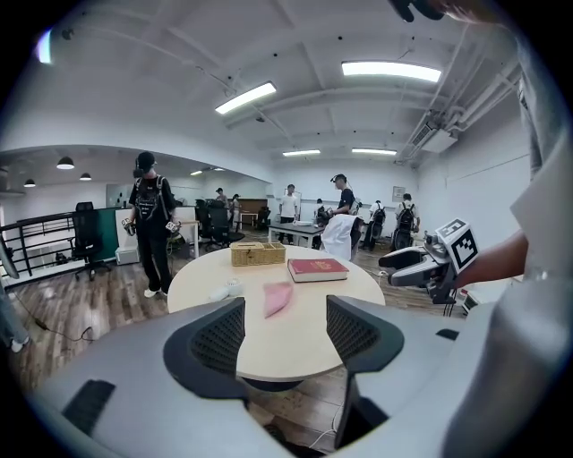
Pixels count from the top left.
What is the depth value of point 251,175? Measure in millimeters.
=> Around 4774 millimeters.
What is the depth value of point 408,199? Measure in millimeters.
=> Around 2314 millimeters.
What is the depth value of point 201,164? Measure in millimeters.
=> Around 3163 millimeters.
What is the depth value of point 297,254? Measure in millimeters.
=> Around 976 millimeters.
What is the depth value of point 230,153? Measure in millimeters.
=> Around 3738 millimeters.
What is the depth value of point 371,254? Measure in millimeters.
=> Around 3400 millimeters.
